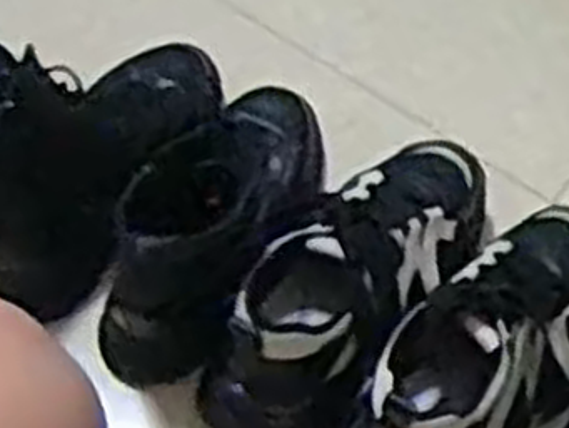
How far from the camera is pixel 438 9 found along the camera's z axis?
3.796 feet

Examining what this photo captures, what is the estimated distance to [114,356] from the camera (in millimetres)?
906

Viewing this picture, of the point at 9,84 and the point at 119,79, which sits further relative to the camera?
the point at 119,79

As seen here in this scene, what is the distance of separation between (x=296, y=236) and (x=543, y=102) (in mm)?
294

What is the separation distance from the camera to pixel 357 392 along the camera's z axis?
84.7cm

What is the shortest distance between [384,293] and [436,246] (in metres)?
0.084

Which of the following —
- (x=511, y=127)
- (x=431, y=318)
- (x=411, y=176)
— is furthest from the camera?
(x=511, y=127)

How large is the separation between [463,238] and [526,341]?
13.5 centimetres

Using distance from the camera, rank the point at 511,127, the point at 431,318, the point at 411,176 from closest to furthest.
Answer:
the point at 431,318
the point at 411,176
the point at 511,127

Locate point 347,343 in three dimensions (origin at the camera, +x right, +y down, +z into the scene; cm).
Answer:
(4.1, 8.4, 84.2)

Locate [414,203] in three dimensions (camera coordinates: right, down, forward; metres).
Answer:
(0.088, -0.007, 0.884)

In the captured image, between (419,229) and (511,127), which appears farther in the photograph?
(511,127)

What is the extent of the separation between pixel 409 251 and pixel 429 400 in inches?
4.03

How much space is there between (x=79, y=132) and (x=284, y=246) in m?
0.155

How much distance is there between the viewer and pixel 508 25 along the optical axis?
44.15 inches

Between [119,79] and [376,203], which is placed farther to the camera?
[119,79]

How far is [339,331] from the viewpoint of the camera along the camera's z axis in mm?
833

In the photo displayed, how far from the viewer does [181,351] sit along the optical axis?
903mm

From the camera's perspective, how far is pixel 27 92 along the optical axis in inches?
34.01

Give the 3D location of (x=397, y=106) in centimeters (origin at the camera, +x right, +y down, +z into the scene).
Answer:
(9.2, -8.7, 106.4)

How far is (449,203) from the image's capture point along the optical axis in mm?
905

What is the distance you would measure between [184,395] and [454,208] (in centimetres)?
23.0

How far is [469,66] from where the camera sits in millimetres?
1092
